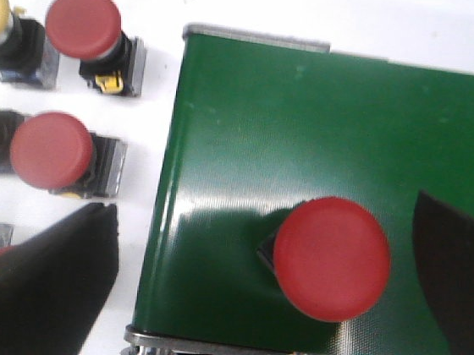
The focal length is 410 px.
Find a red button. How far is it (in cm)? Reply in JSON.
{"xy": [330, 251], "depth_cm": 13.9}
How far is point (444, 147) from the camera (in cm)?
21.9
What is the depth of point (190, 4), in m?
0.30
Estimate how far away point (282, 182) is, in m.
0.21
